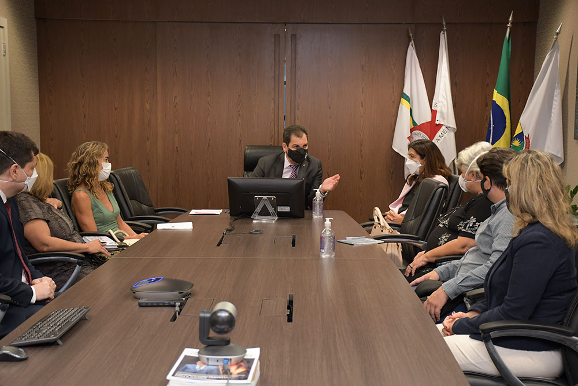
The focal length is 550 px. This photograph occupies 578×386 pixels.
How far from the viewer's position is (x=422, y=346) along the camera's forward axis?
1.62 metres

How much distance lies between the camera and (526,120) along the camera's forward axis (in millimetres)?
5344

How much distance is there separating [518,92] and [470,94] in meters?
0.52

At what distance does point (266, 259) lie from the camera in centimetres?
274

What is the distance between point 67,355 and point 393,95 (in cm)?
515

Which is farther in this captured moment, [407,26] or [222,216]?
[407,26]

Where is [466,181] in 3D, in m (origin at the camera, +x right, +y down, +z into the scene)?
(0.99, -0.06, 3.08)

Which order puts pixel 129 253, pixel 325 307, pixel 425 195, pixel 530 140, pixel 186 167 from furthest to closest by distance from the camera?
pixel 186 167, pixel 530 140, pixel 425 195, pixel 129 253, pixel 325 307

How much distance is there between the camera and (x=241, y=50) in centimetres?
609

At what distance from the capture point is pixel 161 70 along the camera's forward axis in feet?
20.0

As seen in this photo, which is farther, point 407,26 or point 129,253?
point 407,26

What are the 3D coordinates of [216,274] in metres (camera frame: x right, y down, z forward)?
(-0.32, 0.36, 2.44)

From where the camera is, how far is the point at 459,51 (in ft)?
19.8

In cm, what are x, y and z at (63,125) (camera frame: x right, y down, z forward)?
(-255, -76, 621)

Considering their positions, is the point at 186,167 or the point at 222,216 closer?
the point at 222,216

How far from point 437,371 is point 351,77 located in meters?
4.98

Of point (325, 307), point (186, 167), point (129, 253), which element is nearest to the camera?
point (325, 307)

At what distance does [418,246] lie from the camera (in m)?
3.75

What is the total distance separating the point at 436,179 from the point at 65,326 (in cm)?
331

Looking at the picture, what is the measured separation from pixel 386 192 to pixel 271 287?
420cm

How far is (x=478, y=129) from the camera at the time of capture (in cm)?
612

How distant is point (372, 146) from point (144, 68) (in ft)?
8.87

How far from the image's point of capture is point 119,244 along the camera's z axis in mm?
3705
